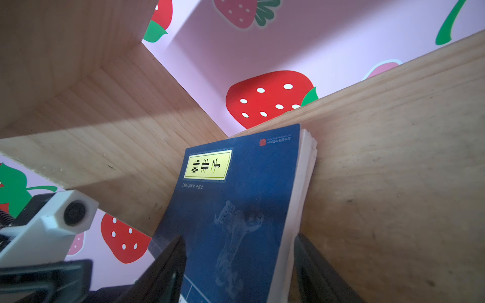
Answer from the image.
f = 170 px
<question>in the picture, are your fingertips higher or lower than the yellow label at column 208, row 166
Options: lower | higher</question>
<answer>lower</answer>
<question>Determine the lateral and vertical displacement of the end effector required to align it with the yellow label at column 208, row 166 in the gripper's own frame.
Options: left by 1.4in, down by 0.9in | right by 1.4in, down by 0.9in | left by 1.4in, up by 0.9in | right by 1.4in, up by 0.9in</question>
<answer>left by 1.4in, down by 0.9in</answer>
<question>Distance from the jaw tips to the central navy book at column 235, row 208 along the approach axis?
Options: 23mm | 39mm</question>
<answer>39mm</answer>
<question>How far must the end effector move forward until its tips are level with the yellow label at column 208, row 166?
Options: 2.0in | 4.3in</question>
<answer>4.3in</answer>
